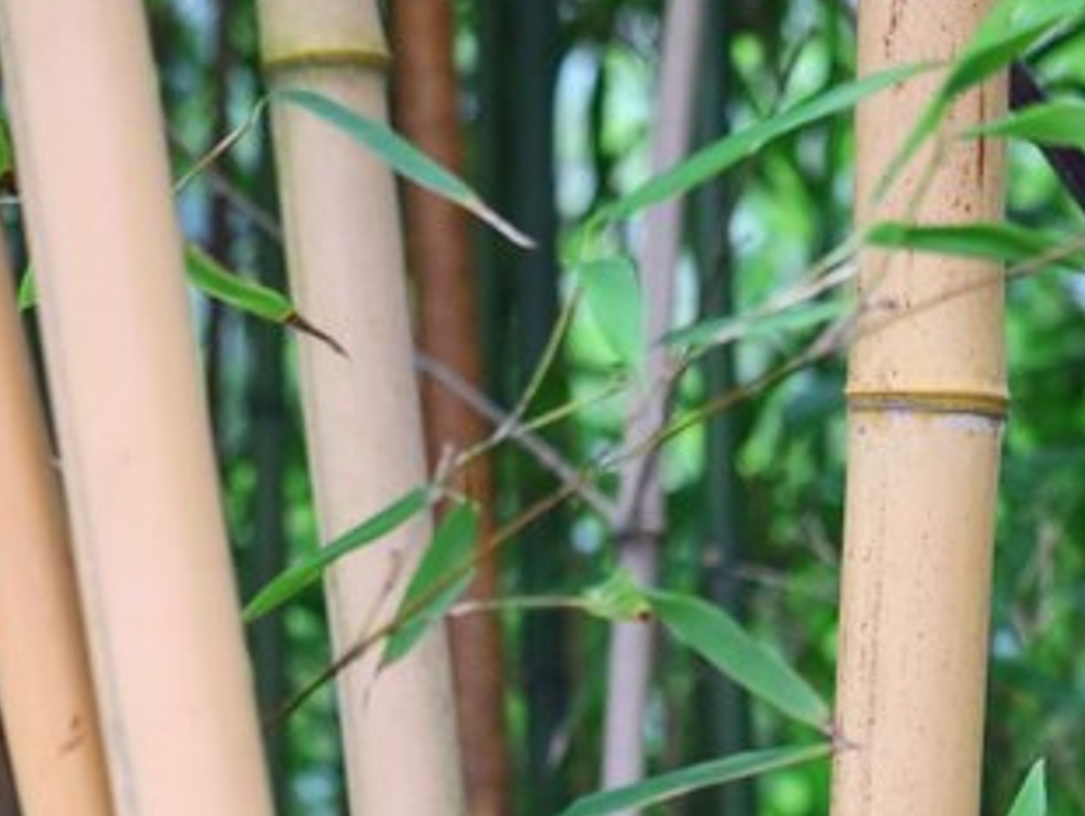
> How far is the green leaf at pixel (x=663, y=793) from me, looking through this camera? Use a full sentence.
As far as I can tell, the green leaf at pixel (x=663, y=793) is 124 cm from the camera.
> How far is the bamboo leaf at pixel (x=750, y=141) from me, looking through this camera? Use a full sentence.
As far as I can tell, the bamboo leaf at pixel (x=750, y=141) is 116 cm from the camera.
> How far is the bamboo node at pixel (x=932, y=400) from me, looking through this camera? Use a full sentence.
As far as I can tell, the bamboo node at pixel (x=932, y=400) is 127 cm from the camera.
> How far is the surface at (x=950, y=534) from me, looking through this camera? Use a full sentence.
As far as I can tell, the surface at (x=950, y=534) is 128 cm from the camera.
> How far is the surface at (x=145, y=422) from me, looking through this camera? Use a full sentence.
As far as I can tell, the surface at (x=145, y=422) is 114 cm from the camera.
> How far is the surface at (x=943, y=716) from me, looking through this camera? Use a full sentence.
As far as I can tell, the surface at (x=943, y=716) is 128 cm from the camera.
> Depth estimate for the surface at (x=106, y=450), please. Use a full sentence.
The surface at (x=106, y=450) appears at a camera distance of 114 cm.
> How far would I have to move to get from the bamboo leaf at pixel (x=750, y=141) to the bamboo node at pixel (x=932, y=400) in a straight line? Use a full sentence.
The distance of the bamboo leaf at pixel (x=750, y=141) from the bamboo node at pixel (x=932, y=400) is about 14 cm.
